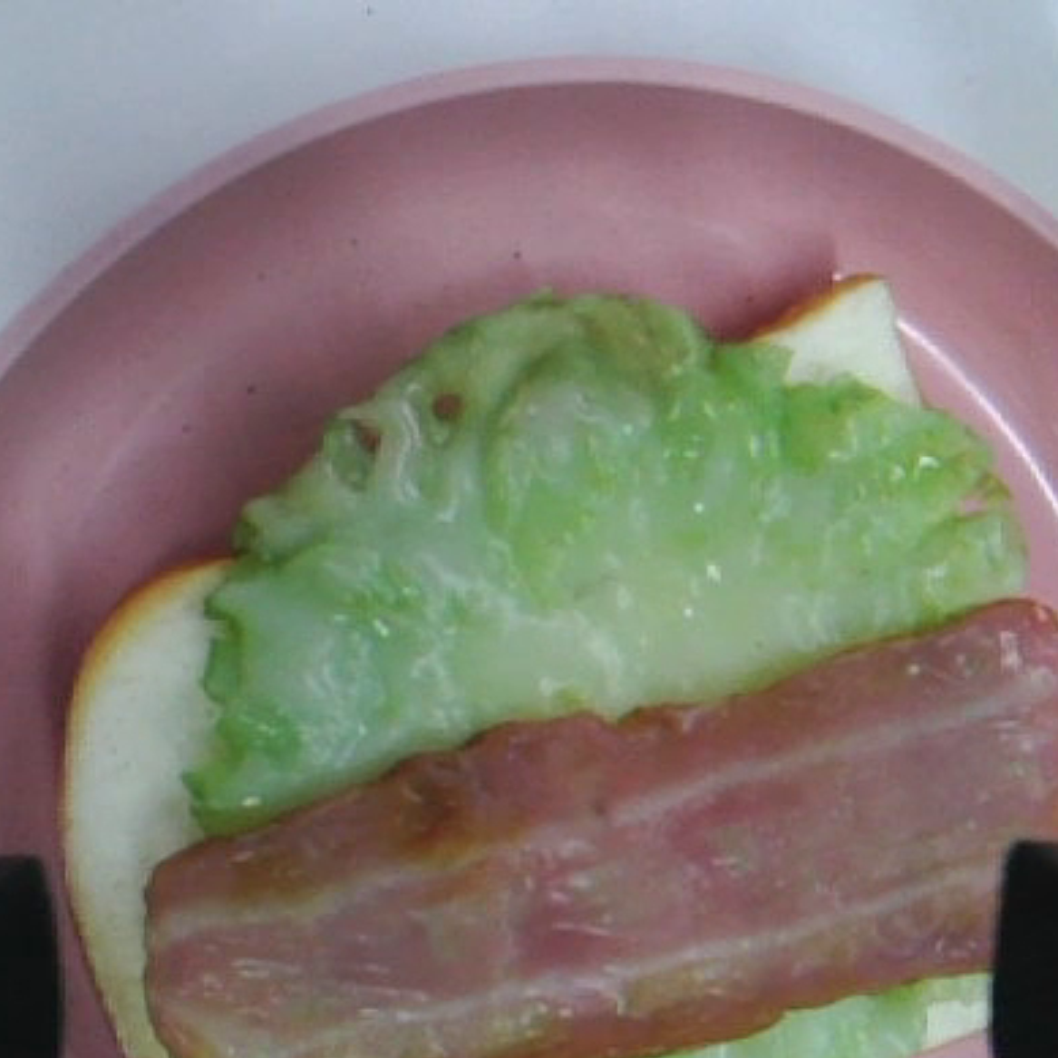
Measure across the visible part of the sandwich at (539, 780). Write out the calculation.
Physical span ≈ 13.7 cm
Edges: (114, 1023), (1012, 510)
Span in the image = sqrt((1012 - 114)^2 + (1023 - 510)^2) = 1034 px
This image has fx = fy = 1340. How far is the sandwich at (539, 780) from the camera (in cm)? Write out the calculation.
Distance = focal length * physical span / span in the image = 1340 * 13.7 / 1034 = 17.8 cm
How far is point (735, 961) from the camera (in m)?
0.177
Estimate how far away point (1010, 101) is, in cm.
22.5
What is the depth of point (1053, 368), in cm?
20.3
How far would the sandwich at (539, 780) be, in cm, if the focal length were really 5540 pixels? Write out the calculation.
Distance = focal length * physical span / span in the image = 5540 * 13.7 / 1034 = 73.4 cm
